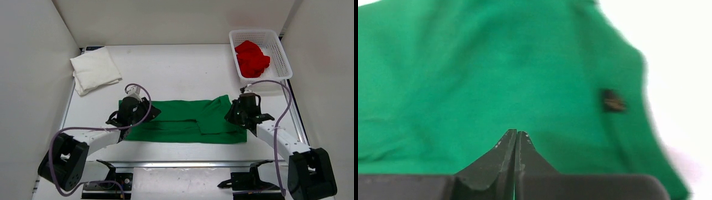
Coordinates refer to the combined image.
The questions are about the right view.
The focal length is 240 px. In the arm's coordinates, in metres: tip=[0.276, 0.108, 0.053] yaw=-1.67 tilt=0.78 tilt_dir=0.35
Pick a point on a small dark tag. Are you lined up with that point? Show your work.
Small dark tag: at (611, 101)
Where the gripper would land if lowered straight down: (538, 124)
Gap right in the image ~ 0.053 m
Gap up in the image ~ 0.022 m
Image right, in the arm's axes = (cos(yaw), sin(yaw)) = (cos(-1.67), sin(-1.67)) = (-0.099, -0.995)
Image up, in the arm's axes = (-sin(yaw), cos(yaw)) = (0.995, -0.099)
Move = gap right * image right + gap up * image up = 0.053 * (-0.099, -0.995) + 0.022 * (0.995, -0.099) = (0.017, -0.055) m
New position = tip + move = (0.276, 0.108) + (0.017, -0.055) = (0.293, 0.053) m
Distance to move = sqrt(0.017**2 + (-0.055)**2) = 0.058 m
Lined up (within 0.02 m)? 0.058 >= 0.02, so no
